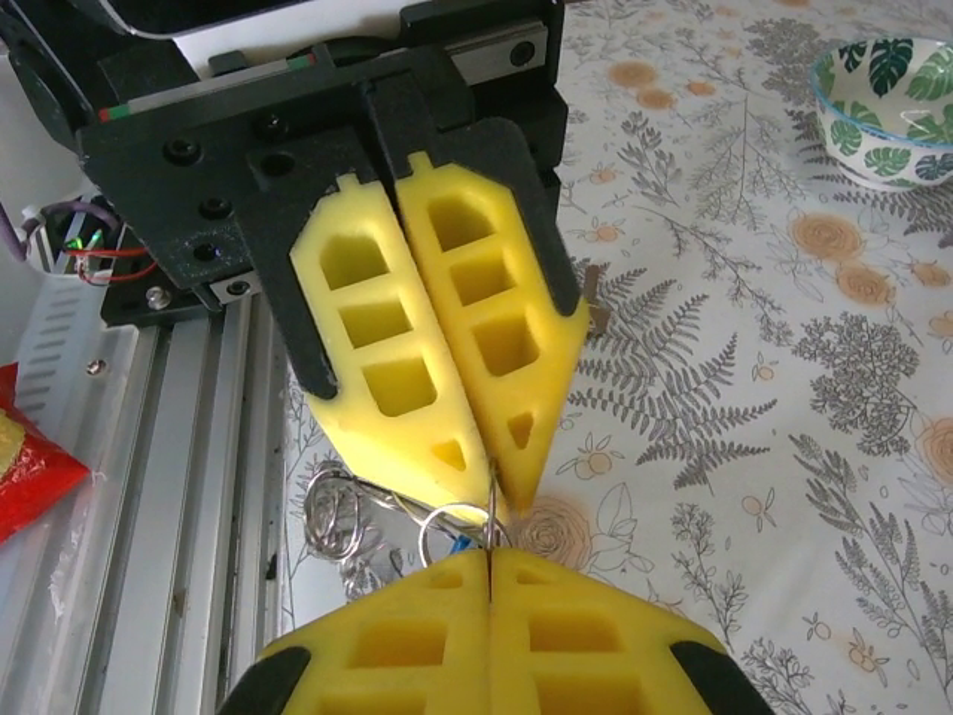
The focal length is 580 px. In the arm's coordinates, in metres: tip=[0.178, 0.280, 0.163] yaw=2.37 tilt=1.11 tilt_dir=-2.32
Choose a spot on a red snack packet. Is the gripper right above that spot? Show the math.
Red snack packet: pixel (37, 472)
Spot straight below the gripper: (501, 709)
Gap right in the picture ≈ -0.205 m
Gap up in the picture ≈ 0.092 m
Picture right, in the arm's axes = (cos(yaw), sin(yaw)) = (cos(2.37), sin(2.37)) = (-0.717, 0.697)
Picture up, in the arm's axes = (-sin(yaw), cos(yaw)) = (-0.697, -0.717)
Move = gap right × picture right + gap up × picture up = -0.205 × (-0.717, 0.697) + 0.092 × (-0.697, -0.717) = (0.083, -0.209) m
Goal = tip + move = (0.178, 0.280) + (0.083, -0.209) = (0.261, 0.071) m
Length of the move = √(0.083² + (-0.209)²) = 0.225 m
Lined up (within 0.02 m)? 0.225 ≥ 0.02, so no
